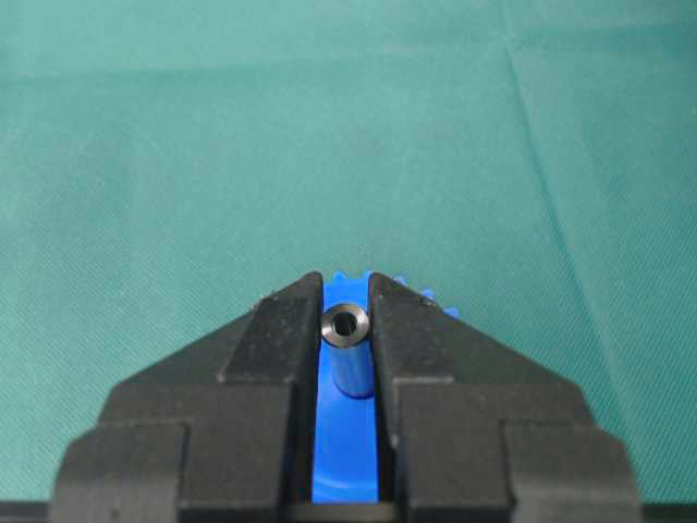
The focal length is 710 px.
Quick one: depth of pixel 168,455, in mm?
79 millimetres

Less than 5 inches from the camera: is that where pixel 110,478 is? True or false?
true

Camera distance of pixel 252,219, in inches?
10.4 inches

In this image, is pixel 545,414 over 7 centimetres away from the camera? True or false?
true

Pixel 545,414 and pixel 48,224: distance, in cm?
22.4 centimetres

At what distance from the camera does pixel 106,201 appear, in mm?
268 millimetres

